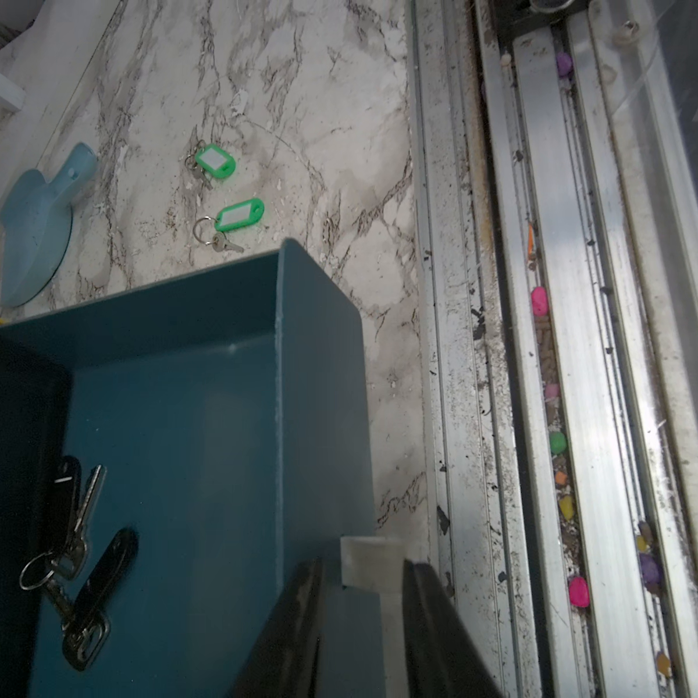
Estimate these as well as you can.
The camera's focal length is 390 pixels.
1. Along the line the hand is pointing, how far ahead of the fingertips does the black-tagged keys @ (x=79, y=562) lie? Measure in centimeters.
Approximately 7.2 centimeters.
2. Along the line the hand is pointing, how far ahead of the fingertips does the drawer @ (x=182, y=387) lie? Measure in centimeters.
Approximately 11.3 centimeters.
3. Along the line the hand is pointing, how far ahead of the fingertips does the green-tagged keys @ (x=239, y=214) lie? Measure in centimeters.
Approximately 26.5 centimeters.
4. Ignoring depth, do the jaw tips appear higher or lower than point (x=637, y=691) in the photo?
The jaw tips are higher in the photo.
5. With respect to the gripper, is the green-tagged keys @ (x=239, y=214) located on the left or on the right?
Easy: left.
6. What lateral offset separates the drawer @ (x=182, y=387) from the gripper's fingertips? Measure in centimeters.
It comes to 9.2 centimeters left.
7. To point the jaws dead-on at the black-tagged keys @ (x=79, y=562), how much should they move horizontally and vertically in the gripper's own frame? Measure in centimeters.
Move 14.3 centimeters left and 9.1 centimeters down.
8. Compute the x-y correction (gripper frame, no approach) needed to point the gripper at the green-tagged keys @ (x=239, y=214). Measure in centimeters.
Shift 9.6 centimeters left and 4.1 centimeters up.
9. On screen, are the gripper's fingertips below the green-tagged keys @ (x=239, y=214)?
Yes.
